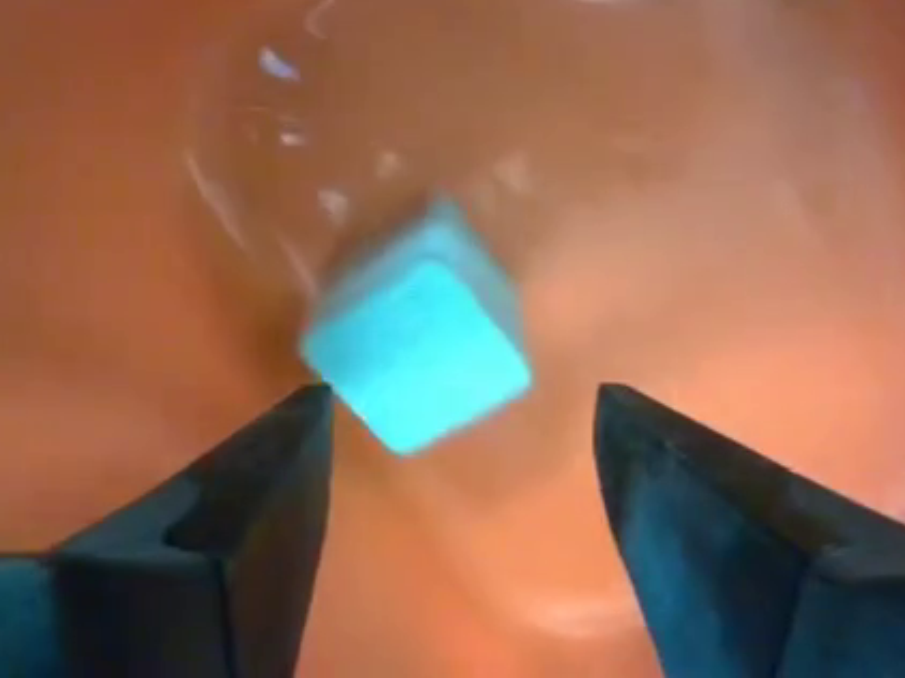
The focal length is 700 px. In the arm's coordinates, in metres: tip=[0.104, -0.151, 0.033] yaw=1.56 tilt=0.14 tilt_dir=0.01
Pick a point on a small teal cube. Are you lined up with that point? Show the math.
Small teal cube: pixel (419, 348)
Spot straight below the gripper: (464, 366)
Offset right in the picture ~ -0.008 m
Offset up in the picture ~ 0.003 m
Picture right, in the arm's axes = (cos(yaw), sin(yaw)) = (cos(1.56), sin(1.56)) = (0.011, 1.000)
Picture up, in the arm's axes = (-sin(yaw), cos(yaw)) = (-1.000, 0.011)
Move = offset right * picture right + offset up * picture up = -0.008 * (0.011, 1.000) + 0.003 * (-1.000, 0.011) = (-0.003, -0.008) m
Goal = tip + move = (0.104, -0.151) + (-0.003, -0.008) = (0.101, -0.159) m
Length of the move = sqrt((-0.003)**2 + (-0.008)**2) = 0.009 m
Lined up (within 0.02 m)? 0.009 < 0.02, so yes
